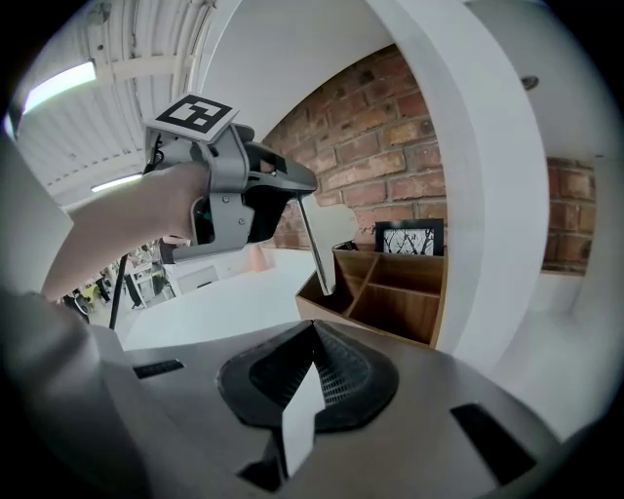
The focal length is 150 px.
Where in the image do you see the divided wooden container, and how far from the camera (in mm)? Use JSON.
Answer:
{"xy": [394, 297], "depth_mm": 163}

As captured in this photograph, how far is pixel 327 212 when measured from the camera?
21.3 centimetres

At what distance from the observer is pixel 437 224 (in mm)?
180

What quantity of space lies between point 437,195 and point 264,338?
348 mm

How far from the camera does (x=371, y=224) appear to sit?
352 mm

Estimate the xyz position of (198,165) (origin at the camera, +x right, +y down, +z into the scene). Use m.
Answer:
(-0.099, -0.072, 0.097)

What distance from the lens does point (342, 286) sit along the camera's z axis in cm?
28.7

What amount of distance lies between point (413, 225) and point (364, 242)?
17.6 cm

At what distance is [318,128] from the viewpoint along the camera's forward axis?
0.363 meters

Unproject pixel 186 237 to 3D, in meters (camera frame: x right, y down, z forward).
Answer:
(-0.112, -0.010, 0.106)

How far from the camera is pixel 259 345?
68 millimetres

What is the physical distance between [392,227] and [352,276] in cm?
11.3

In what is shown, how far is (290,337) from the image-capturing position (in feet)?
0.261

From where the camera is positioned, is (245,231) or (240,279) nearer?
(245,231)

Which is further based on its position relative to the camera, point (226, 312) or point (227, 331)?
point (226, 312)

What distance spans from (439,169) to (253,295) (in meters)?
0.545

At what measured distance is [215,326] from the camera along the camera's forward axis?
286 mm

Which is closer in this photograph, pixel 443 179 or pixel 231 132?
pixel 231 132
